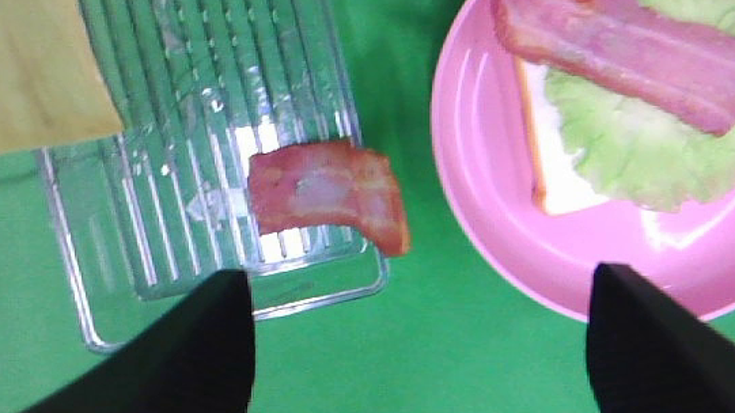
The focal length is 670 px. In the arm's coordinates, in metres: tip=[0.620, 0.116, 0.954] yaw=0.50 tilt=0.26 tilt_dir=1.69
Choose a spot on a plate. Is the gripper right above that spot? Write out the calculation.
Plate: at (715, 254)
Spot straight below the gripper: (374, 173)
Error right in the picture: about 0.183 m
Error up in the picture: about -0.055 m
Picture right, in the arm's axes = (cos(yaw), sin(yaw)) = (cos(0.50), sin(0.50)) = (0.878, 0.479)
Picture up, in the arm's axes = (-sin(yaw), cos(yaw)) = (-0.479, 0.878)
Move = error right * picture right + error up * picture up = 0.183 * (0.878, 0.479) + (-0.055) * (-0.479, 0.878) = (0.187, 0.039) m
New position = tip + move = (0.620, 0.116) + (0.187, 0.039) = (0.807, 0.155) m
Length of the move = sqrt(0.187^2 + 0.039^2) = 0.191 m
Lined up (within 0.02 m)? 0.191 >= 0.02, so no
